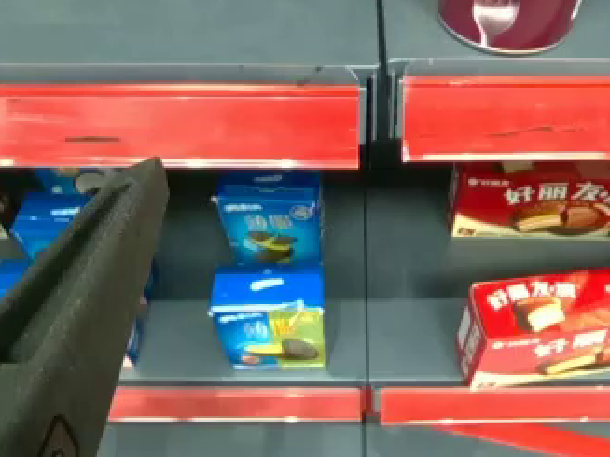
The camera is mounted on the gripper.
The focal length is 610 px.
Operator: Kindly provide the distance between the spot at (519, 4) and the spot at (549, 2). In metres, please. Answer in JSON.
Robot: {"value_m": 0.013}
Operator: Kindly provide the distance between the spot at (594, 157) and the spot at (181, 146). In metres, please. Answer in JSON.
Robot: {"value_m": 0.191}
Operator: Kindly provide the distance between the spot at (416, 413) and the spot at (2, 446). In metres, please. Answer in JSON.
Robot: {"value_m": 0.571}
